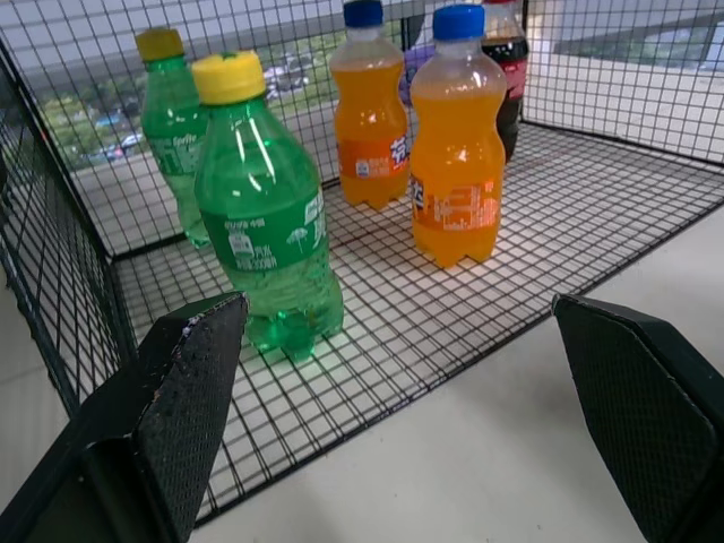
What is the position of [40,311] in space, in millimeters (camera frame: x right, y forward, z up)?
(-96, 132, -11)

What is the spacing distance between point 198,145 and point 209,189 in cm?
12.8

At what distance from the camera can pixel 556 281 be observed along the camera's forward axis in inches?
11.45

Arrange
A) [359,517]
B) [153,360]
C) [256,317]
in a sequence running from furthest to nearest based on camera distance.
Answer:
[256,317] > [359,517] > [153,360]

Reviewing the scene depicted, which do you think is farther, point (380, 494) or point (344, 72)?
point (344, 72)

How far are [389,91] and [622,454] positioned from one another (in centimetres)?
32.0

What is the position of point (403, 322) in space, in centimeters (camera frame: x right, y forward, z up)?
(2.5, 27.4, -3.0)

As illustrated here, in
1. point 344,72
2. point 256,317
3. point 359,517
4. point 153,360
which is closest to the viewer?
point 153,360

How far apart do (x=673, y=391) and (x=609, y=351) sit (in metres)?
0.017

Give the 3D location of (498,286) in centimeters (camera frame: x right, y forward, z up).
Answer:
(8.9, 29.2, -0.9)

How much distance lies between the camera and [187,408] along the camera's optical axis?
70 millimetres

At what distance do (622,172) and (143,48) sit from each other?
1.337 feet

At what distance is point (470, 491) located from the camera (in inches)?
7.23

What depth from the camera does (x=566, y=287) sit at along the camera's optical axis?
0.284 metres

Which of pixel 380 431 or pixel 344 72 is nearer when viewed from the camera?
pixel 380 431

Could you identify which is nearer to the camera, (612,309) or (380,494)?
(612,309)

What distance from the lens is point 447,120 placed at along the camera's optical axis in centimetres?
26.3

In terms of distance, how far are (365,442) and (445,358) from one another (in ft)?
0.219

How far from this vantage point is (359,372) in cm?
24.4

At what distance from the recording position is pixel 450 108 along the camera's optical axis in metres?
0.259

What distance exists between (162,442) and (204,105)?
0.167 m

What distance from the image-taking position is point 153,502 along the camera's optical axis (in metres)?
0.061

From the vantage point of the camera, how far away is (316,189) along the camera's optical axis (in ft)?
0.711
